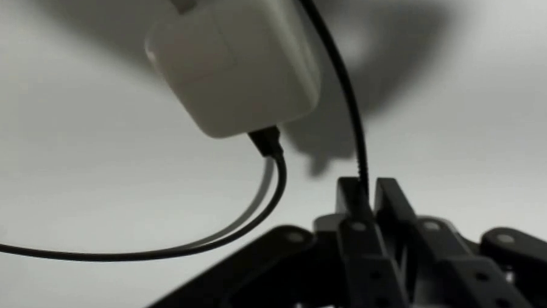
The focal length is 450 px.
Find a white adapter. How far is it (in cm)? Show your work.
Position in the image: (230, 53)
Opposite edges: (152, 62), (295, 6)
Span in pixels = √((295 − 152)² + (62 − 6)²) = 154 px
True span ≈ 4.8 cm
Depth = focal length × true span / span in pixels = 450 × 4.8 / 154 = 14.0 cm
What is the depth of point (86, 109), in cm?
19.3
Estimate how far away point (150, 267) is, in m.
0.27
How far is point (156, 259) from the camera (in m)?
0.27
